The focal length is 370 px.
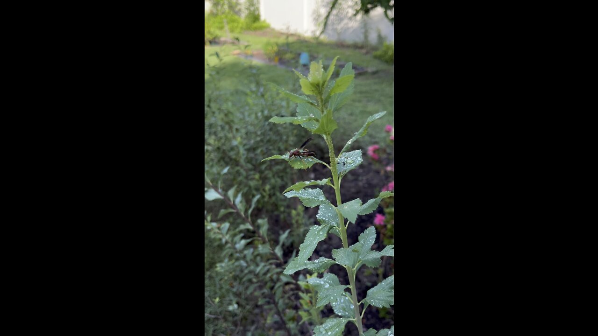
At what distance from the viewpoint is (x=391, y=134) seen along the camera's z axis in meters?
3.33

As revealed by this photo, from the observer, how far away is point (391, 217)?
8.32ft

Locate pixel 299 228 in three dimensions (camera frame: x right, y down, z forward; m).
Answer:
(0.00, 0.46, 2.79)

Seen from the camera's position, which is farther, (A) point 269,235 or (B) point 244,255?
(A) point 269,235

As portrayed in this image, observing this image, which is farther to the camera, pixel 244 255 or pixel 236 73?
pixel 236 73

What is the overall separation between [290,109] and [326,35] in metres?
4.24

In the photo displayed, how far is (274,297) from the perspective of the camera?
1901 millimetres

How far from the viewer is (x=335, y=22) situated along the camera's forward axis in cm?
690

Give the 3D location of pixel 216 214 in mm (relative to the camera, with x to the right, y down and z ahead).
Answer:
(-658, 375, 2957)

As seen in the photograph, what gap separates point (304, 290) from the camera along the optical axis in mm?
2076

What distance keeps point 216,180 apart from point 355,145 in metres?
2.16

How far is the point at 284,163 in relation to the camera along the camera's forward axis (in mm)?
2973

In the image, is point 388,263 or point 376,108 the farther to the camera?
point 376,108

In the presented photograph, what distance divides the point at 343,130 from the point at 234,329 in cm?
292

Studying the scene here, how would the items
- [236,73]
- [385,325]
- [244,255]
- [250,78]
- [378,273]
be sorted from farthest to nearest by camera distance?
[236,73], [250,78], [378,273], [385,325], [244,255]

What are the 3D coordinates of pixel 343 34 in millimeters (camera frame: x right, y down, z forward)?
(850, -2542, 7059)

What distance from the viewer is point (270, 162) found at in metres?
2.91

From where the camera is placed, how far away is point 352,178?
397cm

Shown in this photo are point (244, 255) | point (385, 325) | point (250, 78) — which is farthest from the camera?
point (250, 78)

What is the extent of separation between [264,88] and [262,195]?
105 centimetres

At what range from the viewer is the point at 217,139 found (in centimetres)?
269

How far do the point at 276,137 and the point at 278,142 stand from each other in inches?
2.2

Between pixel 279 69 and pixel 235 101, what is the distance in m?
2.35
